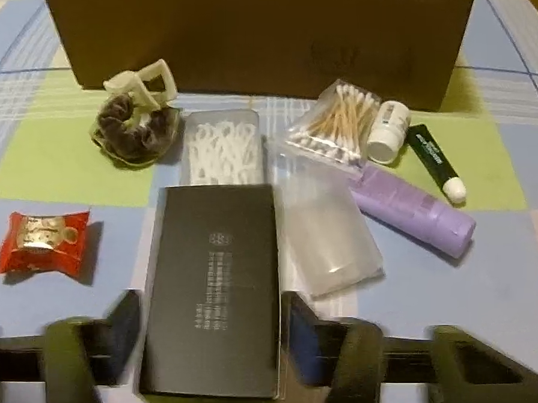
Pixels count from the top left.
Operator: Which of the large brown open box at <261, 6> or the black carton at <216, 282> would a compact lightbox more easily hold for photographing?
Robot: the black carton
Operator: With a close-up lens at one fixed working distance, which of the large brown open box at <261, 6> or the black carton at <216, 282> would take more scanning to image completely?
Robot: the large brown open box
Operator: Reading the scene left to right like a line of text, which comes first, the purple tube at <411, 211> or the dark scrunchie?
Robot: the dark scrunchie
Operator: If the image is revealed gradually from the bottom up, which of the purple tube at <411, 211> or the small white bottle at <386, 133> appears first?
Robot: the purple tube
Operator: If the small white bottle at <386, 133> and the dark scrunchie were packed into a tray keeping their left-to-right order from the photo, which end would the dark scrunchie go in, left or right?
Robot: left
